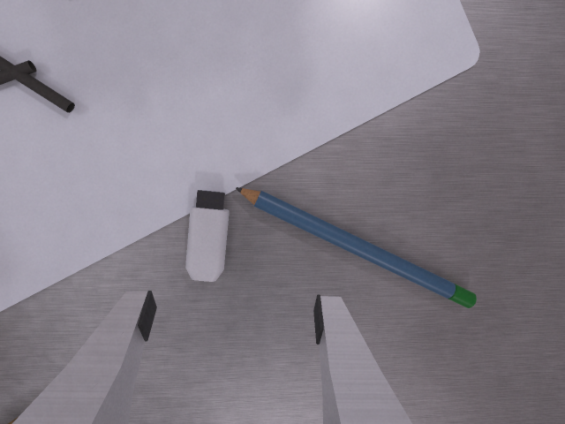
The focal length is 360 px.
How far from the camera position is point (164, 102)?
184 millimetres

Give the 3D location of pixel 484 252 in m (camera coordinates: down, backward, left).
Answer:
(0.023, -0.205, -0.116)

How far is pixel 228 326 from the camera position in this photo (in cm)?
20.0

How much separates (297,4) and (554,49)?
0.144 meters

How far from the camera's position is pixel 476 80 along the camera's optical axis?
195 mm

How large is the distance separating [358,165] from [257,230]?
0.217ft

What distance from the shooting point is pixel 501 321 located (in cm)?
21.0

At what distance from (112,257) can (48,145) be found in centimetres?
6.6

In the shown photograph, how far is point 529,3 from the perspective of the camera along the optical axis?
7.59 inches

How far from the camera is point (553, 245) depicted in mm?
207

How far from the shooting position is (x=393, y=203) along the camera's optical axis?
0.199 metres

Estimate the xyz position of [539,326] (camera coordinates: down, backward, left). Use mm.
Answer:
(68, -212, -153)

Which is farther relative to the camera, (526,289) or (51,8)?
(526,289)

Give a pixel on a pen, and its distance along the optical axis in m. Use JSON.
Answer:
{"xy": [358, 246], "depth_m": 0.189}

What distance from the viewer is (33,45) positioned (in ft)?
0.584

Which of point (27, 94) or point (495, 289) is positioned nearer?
point (27, 94)

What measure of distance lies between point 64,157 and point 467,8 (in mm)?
227

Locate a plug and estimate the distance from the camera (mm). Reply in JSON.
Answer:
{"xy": [207, 237], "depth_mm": 183}
